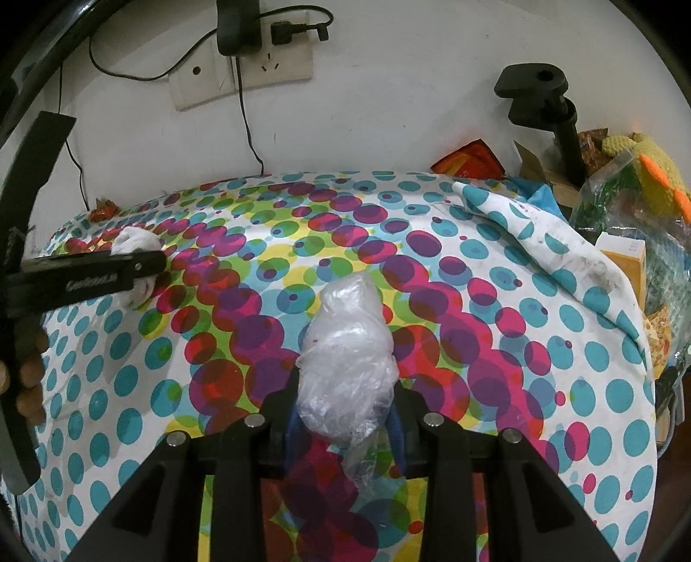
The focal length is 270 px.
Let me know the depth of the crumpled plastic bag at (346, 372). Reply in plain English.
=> It's about 9 cm away.
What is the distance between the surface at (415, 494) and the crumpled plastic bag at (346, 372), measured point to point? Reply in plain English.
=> I'd say 7 cm.
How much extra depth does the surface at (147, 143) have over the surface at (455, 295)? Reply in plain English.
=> About 9 cm.
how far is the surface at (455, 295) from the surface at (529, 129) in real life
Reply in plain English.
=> 26 cm
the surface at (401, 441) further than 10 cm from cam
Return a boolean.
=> False
